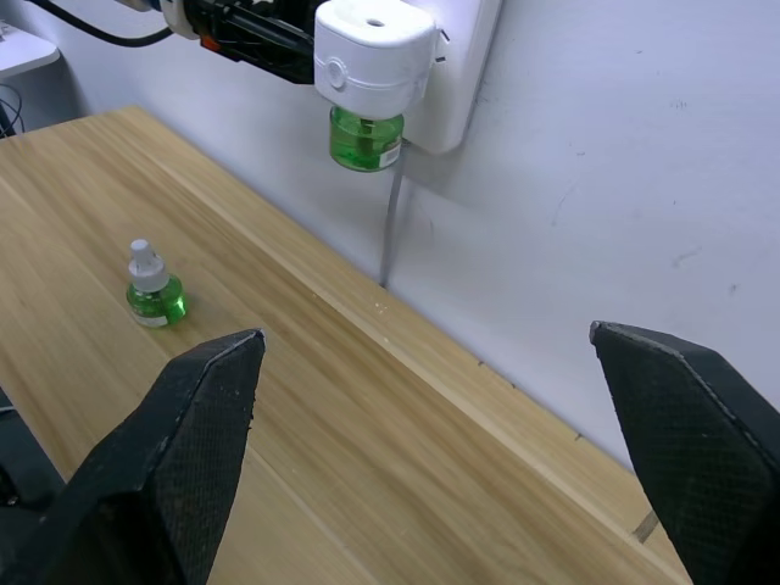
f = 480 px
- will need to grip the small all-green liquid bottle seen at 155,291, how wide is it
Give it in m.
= 0.037
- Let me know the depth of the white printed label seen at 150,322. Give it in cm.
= 38.7
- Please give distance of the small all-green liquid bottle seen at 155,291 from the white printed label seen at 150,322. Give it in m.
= 0.028
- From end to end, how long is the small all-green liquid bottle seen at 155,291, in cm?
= 7.2
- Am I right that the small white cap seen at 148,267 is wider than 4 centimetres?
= No
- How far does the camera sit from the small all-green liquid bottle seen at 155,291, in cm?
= 37.8
